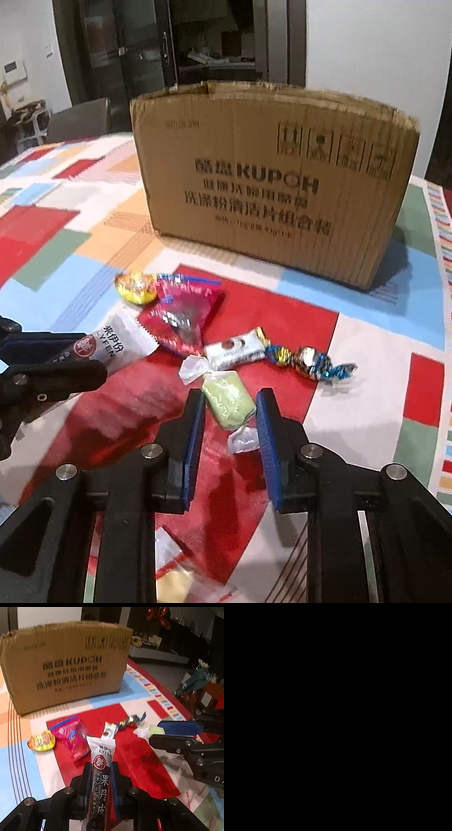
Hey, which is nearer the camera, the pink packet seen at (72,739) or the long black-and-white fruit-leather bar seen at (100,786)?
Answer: the long black-and-white fruit-leather bar
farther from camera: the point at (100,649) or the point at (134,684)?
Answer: the point at (134,684)
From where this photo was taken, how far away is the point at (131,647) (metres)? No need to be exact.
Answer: 2.02m
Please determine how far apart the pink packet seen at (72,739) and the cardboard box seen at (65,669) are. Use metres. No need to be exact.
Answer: 0.12m
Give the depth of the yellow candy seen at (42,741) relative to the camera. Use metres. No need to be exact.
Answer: 0.17m
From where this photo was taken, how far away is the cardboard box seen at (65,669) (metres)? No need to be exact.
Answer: 0.20m
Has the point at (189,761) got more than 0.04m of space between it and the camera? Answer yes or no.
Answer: yes
